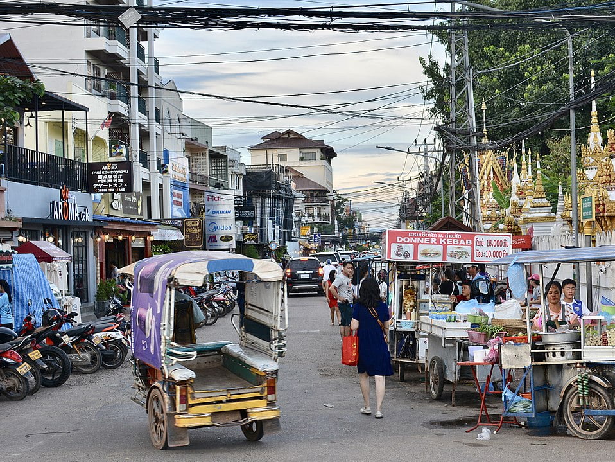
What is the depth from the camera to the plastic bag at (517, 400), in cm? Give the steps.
Edge pixels: (502, 396), (532, 411)
Actual size across the view ≈ 38.0 cm
Apparent size = √((532 - 502)² + (411 - 396)²) = 34 px
Focal length ≈ 870 px
Distance from the camera = focal length · actual size / apparent size = 870 · 38.0 / 34 = 972.4 cm
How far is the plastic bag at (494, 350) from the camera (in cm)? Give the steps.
Edge pixels: (496, 336), (490, 363)
Actual size across the view ≈ 33.8 cm
Apparent size = √((496 - 490)² + (363 - 336)²) = 28 px
Distance from the camera = focal length · actual size / apparent size = 870 · 33.8 / 28 = 1050.2 cm
